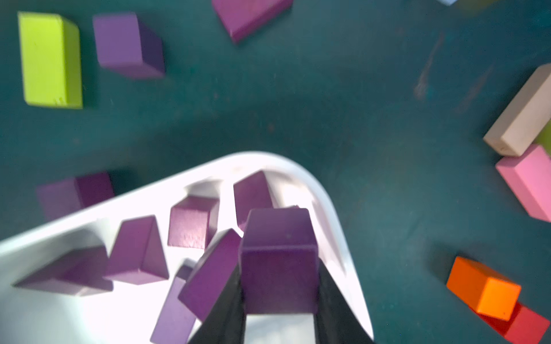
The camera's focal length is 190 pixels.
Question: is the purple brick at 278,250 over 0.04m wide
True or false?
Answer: false

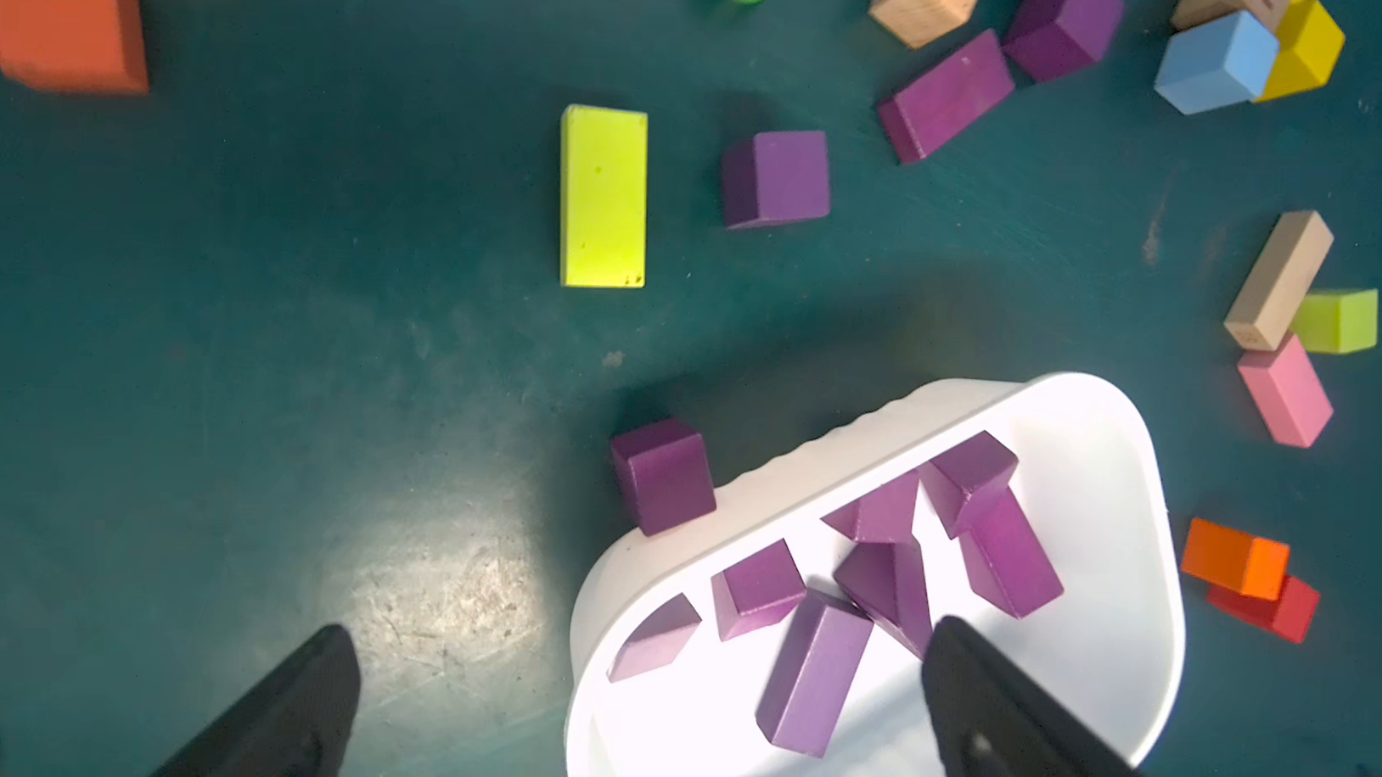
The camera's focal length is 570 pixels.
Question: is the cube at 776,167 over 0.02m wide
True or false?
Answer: true

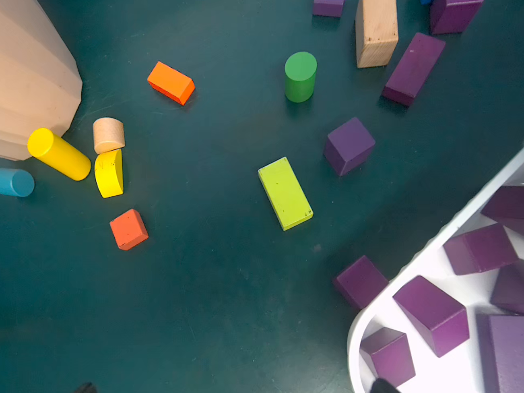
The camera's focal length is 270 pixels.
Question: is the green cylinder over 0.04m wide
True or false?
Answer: false

